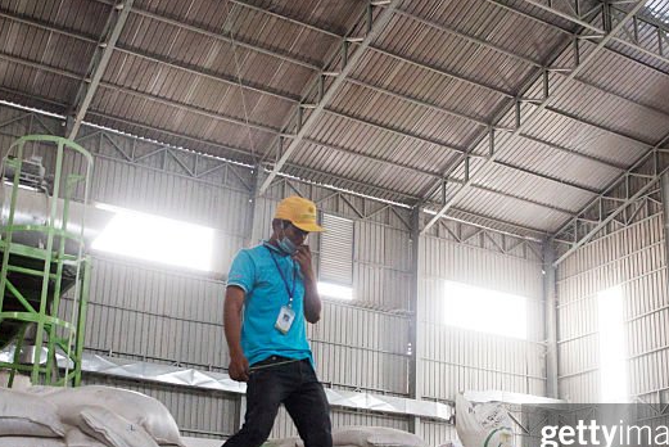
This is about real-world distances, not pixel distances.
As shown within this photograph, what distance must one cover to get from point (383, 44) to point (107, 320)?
723 cm

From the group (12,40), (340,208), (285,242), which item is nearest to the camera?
(285,242)

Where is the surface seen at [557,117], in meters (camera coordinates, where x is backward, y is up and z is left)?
(-18.17, 2.23, -4.75)

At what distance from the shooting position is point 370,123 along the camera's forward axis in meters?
17.9

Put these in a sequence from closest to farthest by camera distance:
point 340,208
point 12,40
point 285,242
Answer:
point 285,242
point 12,40
point 340,208

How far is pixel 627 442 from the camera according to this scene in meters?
11.1

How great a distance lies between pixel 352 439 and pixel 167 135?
45.3 feet

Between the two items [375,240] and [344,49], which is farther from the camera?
[375,240]

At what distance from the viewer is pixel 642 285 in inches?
749

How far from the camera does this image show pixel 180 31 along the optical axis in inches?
621

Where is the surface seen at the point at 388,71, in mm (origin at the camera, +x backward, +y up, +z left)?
(-16708, 2883, -1054)

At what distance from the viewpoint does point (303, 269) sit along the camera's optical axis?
4692mm

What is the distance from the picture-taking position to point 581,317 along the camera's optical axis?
801 inches

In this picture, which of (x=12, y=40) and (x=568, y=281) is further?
(x=568, y=281)

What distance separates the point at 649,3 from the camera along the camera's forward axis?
16336mm

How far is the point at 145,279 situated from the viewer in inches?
656

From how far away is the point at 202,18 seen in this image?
15604 millimetres

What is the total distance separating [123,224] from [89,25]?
3683mm

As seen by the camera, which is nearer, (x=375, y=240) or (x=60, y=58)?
(x=60, y=58)

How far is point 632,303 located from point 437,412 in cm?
520

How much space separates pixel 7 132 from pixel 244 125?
440 cm

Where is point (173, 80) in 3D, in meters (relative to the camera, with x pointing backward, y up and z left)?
(-16.67, 2.65, 2.98)

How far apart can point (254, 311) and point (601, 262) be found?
17.1 m
